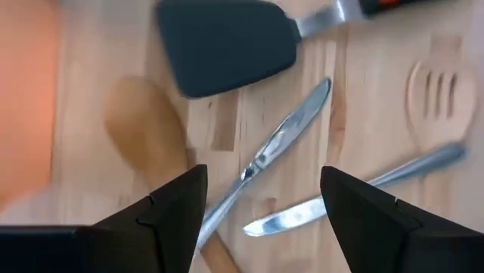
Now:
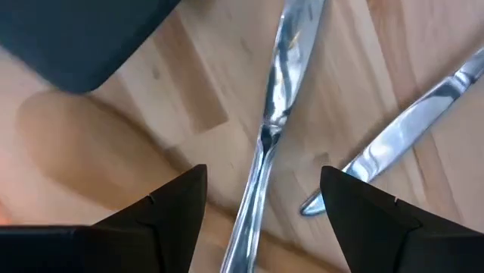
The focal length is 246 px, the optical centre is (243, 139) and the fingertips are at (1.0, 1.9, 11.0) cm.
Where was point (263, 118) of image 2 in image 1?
[252, 160]
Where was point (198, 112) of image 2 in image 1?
[219, 137]
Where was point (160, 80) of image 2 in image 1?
[209, 110]
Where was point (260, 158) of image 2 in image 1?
[239, 183]
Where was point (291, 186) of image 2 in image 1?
[246, 210]
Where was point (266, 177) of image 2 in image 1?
[236, 196]
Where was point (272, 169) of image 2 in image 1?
[241, 193]
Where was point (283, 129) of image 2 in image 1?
[260, 171]
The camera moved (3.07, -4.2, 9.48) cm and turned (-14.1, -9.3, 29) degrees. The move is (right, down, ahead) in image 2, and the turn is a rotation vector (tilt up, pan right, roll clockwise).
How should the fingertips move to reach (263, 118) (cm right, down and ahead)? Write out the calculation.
In image 1: (252, 160)
Lens distortion: small
With the camera's turn undone = (252, 160) rotated by (14.1, 9.3, -29) degrees = (285, 84)
Parallax in y = 84 − 118 = -34 px
Pixels from centre = 84 − 139 = -55 px
Depth = (focal length × move down − pixels from centre × move ahead) ÷ parallax = (246 × (-4.2) − (-55) × 9.48) ÷ (-34) = (-1033.2 − (-521.4)) ÷ (-34) = -511.8 ÷ (-34) = 15.1 cm
Right of the camera = (x − centre x) × depth ÷ focal length = (263 − 243) × 15.1 ÷ 246 = 1.2 cm
Down from the camera = (y − centre y) × depth ÷ focal length = (118 − 139) × 15.1 ÷ 246 = -1.3 cm
Offset = (right, down, depth) − fingertips = (1.2, -1.3, 15.1) − (1.0, 1.9, 11.0) = (0.2, -3.2, 4.1) cm
If I closed now, would that point be between the fingertips? no
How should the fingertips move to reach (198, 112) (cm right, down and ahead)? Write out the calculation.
In image 1: (219, 137)
Lens distortion: small
With the camera's turn undone = (219, 137) rotated by (14.1, 9.3, -29) degrees = (244, 80)
Parallax in x = 244 − 198 = 46 px
Pixels from centre = 244 − 243 = 1 px
Depth = (focal length × move right − pixels from centre × move ahead) ÷ parallax = (246 × 3.07 − 1 × 9.48) ÷ 46 = (755.22 − 9.48) ÷ 46 = 745.74 ÷ 46 = 16.2 cm
Right of the camera = (x − centre x) × depth ÷ focal length = (198 − 243) × 16.2 ÷ 246 = -3.0 cm
Down from the camera = (y − centre y) × depth ÷ focal length = (112 − 139) × 16.2 ÷ 246 = -1.8 cm
Offset = (right, down, depth) − fingertips = (-3.0, -1.8, 16.2) − (1.0, 1.9, 11.0) = (-4.0, -3.7, 5.2) cm
If I closed now, would that point be between the fingertips? no
